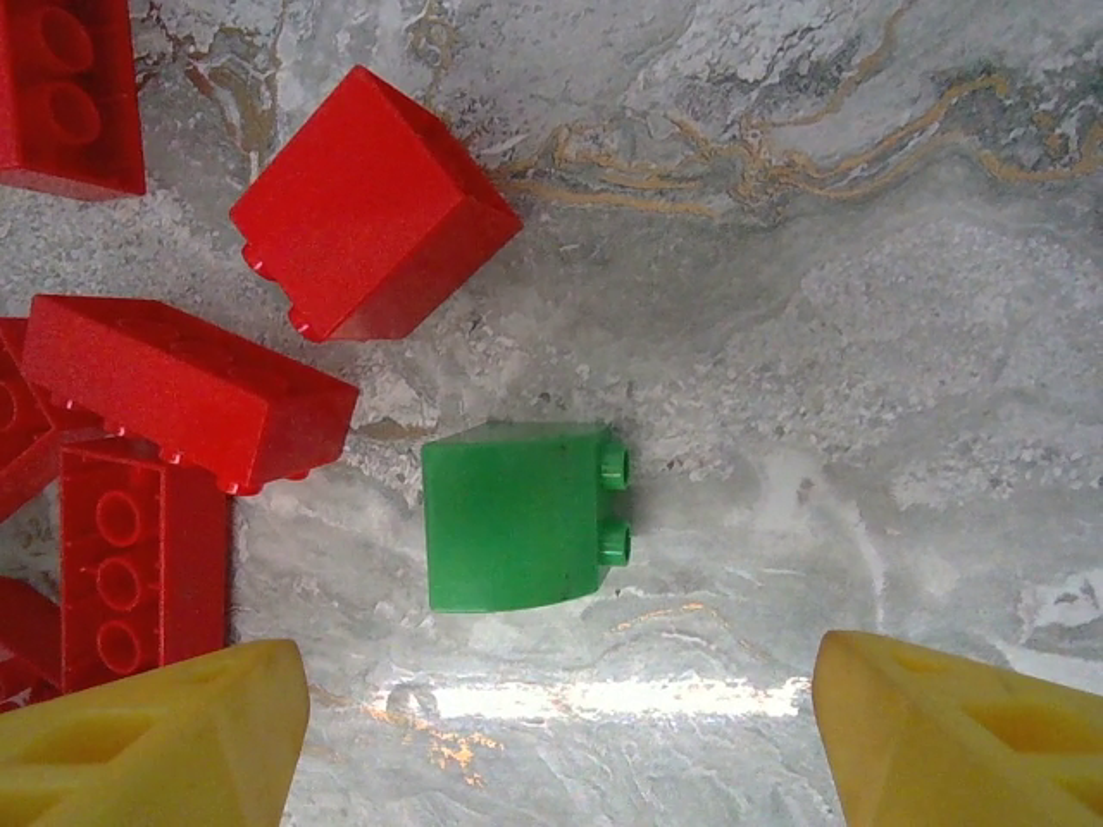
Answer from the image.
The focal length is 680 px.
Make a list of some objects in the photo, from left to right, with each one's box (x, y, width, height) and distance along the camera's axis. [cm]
red toy block: [0, 0, 145, 200]; 15.0 cm
red toy block: [0, 319, 97, 203]; 16.4 cm
red toy block: [0, 577, 60, 135]; 18.1 cm
red toy block: [22, 296, 336, 198]; 13.2 cm
red toy block: [60, 438, 171, 255]; 15.8 cm
red toy block: [231, 67, 291, 274]; 11.8 cm
green toy block: [422, 422, 209, 190]; 12.2 cm

